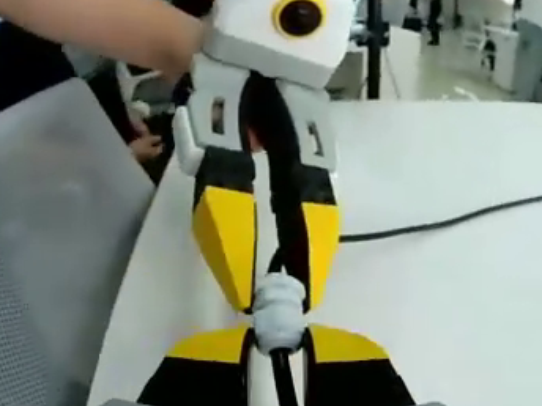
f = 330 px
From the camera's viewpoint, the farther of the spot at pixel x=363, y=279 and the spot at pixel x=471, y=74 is the spot at pixel x=471, y=74.
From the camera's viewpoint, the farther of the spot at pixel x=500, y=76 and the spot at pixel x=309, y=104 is the spot at pixel x=500, y=76.
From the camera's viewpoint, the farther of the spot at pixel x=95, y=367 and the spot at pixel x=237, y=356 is the spot at pixel x=95, y=367.
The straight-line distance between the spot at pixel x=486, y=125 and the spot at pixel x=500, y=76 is 367.7 cm.
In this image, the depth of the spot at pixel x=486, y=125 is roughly 52.4 cm.
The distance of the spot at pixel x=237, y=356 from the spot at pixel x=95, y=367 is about 20.3 cm.
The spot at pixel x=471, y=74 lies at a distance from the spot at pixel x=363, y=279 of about 462.2 cm.
